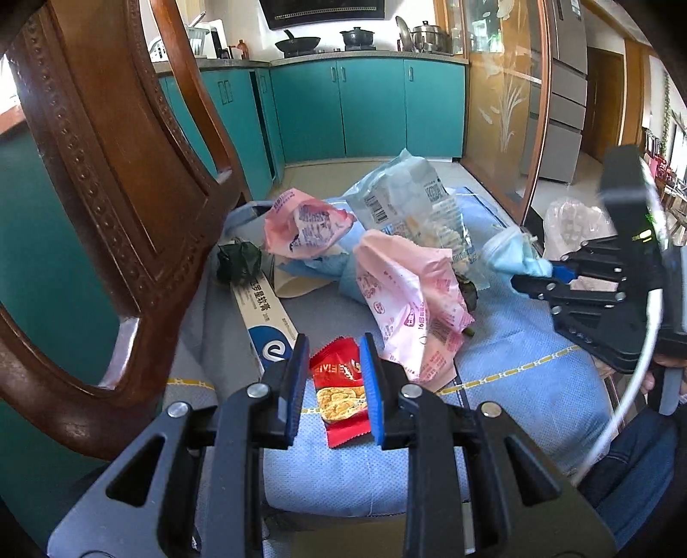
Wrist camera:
Using depth, how far is the light blue face mask seen at column 518, row 255 from the long white box seen at column 269, row 320 in metres? Leave out the unit.
0.227
I want to know how far the red snack wrapper seen at column 341, row 393 is from the dark green wad seen at column 238, row 259. Answer in metres. Leave out the unit.
0.165
closest to cam between the light blue face mask seen at column 518, row 255 and the dark green wad seen at column 238, row 259?
light blue face mask
What's the camera depth reading for the red snack wrapper seen at column 341, row 393 in metres? Leave out the unit.
0.176
What's the range from the camera to the long white box seen at column 269, row 320 in metres? Leave out the unit.
0.234
Which is farther out, the blue cloth seen at column 515, row 356 or pixel column 323, row 53?
pixel column 323, row 53
Would you say pixel column 540, row 416 or pixel column 317, row 274 is farther from the camera?
pixel column 317, row 274
Could you estimate how far pixel column 394, row 96 is from the camera in metres? Leave out the unit.
1.367
